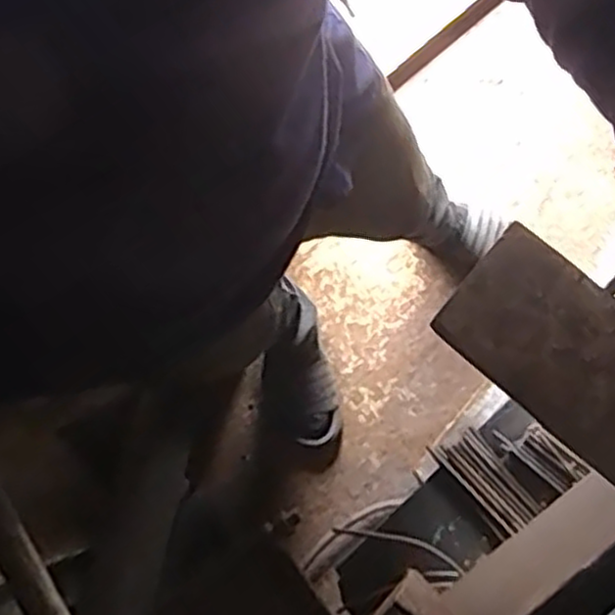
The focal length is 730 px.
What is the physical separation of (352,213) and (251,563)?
0.640 m

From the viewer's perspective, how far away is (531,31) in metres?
1.266

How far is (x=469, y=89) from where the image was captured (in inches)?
51.48

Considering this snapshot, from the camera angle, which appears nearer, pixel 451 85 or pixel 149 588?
pixel 149 588

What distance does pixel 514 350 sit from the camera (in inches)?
9.83

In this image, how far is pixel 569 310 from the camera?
24.5cm

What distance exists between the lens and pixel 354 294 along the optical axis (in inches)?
51.16

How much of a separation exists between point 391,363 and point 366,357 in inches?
1.74

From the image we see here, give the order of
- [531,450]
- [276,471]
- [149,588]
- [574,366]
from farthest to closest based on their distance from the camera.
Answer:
[276,471] → [149,588] → [531,450] → [574,366]

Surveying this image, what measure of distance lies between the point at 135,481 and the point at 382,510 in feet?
1.231

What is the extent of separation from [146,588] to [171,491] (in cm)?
13.6

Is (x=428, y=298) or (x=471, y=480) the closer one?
(x=471, y=480)

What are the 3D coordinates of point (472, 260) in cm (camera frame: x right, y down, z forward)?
(27.6, -7.8, 119.3)

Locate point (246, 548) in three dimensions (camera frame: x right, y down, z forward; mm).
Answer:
(-73, 347, 1217)

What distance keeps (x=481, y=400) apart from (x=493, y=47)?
650 mm

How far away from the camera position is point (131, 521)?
3.964 ft

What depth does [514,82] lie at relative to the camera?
4.229ft

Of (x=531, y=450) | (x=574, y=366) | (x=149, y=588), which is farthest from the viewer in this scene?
(x=149, y=588)

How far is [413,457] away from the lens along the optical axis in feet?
4.001

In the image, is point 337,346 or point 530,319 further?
point 337,346

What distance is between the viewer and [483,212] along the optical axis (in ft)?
4.067

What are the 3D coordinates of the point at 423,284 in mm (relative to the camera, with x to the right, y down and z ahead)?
(205, -41, 1270)

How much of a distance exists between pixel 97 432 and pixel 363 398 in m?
0.403
